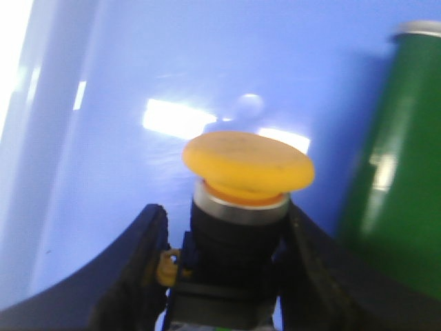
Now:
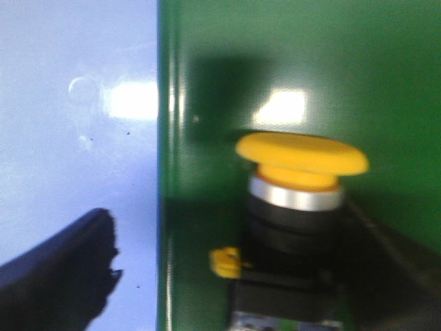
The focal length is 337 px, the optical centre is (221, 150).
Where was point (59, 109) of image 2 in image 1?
[226, 118]
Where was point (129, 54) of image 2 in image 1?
[300, 84]
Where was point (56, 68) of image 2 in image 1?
[233, 83]
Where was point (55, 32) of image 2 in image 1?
[240, 52]
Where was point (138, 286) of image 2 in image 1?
hidden
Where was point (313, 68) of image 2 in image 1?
out of view
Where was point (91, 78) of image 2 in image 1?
[261, 97]
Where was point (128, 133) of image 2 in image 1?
hidden
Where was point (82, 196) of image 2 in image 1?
hidden
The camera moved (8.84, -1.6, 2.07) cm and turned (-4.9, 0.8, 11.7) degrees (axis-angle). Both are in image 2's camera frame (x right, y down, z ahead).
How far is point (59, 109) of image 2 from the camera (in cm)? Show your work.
In image 1: (226, 118)
Lens distortion: small
Corrected for the turn = (226, 118) rotated by (4.9, -0.8, -11.7) degrees = (212, 89)
Disparity in x = 212 - 59 = 153 px
Pixels from centre = 212 - 221 = -9 px
Depth = (focal length × move right - pixels from centre × move ahead) / disparity = (337 × 8.84 - (-9) × 2.07) / 153 = (2979.08 - (-18.63)) / 153 = 2997.71 / 153 = 19.6 cm
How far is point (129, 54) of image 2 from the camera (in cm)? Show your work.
In image 1: (300, 84)
Lens distortion: small
Corrected for the turn = (300, 84) rotated by (4.9, -0.8, -11.7) degrees = (279, 39)
Disparity in x = 279 - 129 = 150 px
Pixels from centre = 279 - 221 = 58 px
Depth = (focal length × move right - pixels from centre × move ahead) / disparity = (337 × 8.84 - 58 × 2.07) / 150 = (2979.08 - 120.06) / 150 = 2859.02 / 150 = 19.1 cm
